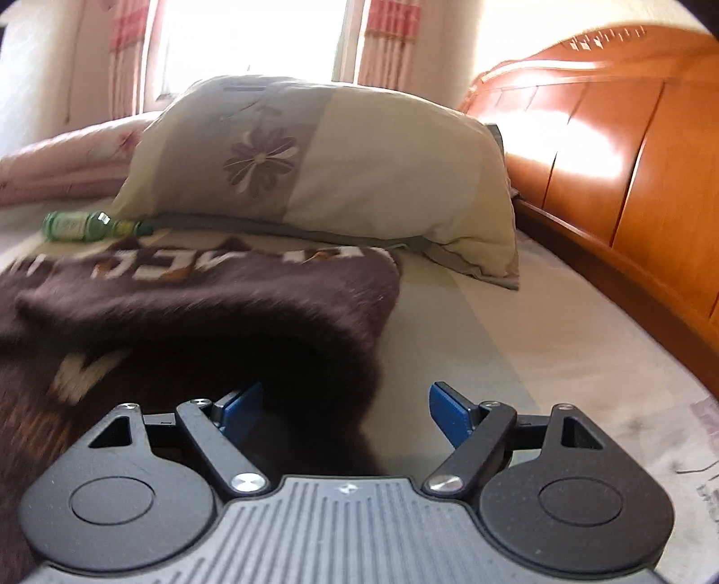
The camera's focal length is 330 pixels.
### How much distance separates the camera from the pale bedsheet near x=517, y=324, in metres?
0.32 meters

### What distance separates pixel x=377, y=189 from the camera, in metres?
0.42 meters

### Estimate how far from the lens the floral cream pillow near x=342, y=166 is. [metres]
0.41 meters

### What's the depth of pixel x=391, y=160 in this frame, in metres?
0.41 meters

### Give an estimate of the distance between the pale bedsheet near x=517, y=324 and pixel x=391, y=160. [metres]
0.26 meters

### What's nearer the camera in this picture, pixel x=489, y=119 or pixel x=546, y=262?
pixel x=546, y=262

